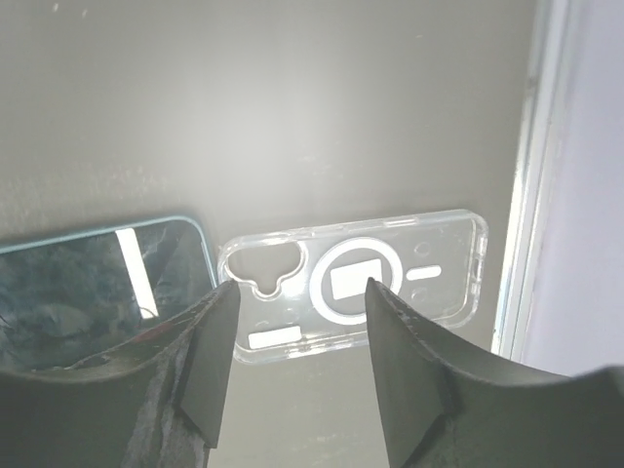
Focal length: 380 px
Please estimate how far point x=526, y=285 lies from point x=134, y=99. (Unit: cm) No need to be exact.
approx 25 centimeters
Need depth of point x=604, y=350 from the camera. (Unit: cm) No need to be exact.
Roughly 23 centimeters.
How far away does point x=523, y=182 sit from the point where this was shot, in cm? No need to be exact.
Depth: 22 centimeters.
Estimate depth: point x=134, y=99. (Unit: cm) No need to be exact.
About 16 centimeters from the camera.
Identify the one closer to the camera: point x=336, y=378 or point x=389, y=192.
Closer: point x=389, y=192
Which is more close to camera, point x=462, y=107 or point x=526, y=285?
I'd say point x=462, y=107.
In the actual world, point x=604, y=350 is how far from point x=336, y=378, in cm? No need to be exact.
Best guess: 16 centimeters.
